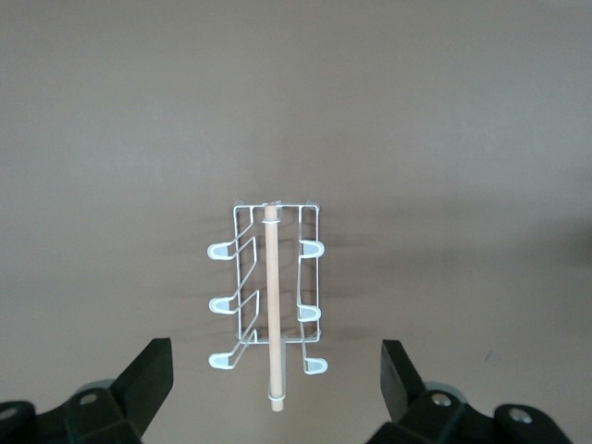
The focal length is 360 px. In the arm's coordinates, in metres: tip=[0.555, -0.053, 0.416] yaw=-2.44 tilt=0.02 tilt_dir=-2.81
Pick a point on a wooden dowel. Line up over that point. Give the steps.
Wooden dowel: pixel (272, 261)
Where the gripper would land: (287, 240)
Error right in the image ≈ -0.016 m
Error up in the image ≈ 0.000 m
Image right, in the arm's axes = (cos(yaw), sin(yaw)) = (cos(-2.44), sin(-2.44)) = (-0.764, -0.645)
Image up, in the arm's axes = (-sin(yaw), cos(yaw)) = (0.645, -0.764)
Move = error right × image right + error up × image up = -0.016 × (-0.764, -0.645) + 0.000 × (0.645, -0.764) = (0.012, 0.010) m
Goal = tip + move = (0.555, -0.053) + (0.012, 0.010) = (0.567, -0.043) m
Length of the move = √(0.012² + 0.010²) = 0.016 m
Already lined up (within 0.02 m)? 0.016 < 0.02, so yes
